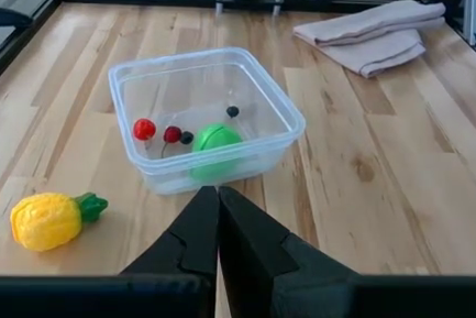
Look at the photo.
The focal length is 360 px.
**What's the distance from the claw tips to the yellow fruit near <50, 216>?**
about 22.3 cm

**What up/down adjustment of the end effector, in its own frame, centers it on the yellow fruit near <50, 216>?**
down 10.0 cm

